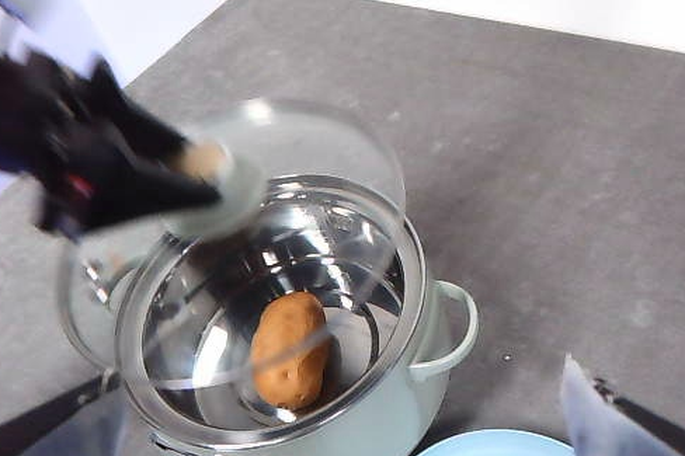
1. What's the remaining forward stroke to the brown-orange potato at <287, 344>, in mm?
299
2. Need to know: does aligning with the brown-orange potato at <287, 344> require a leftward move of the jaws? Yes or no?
Yes
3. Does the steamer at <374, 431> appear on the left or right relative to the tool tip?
right
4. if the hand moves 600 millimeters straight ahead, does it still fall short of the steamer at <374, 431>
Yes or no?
No
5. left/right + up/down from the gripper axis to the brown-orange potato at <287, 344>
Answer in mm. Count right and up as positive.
-45, -151
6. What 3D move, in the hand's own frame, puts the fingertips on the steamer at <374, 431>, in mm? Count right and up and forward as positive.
17, -185, 240
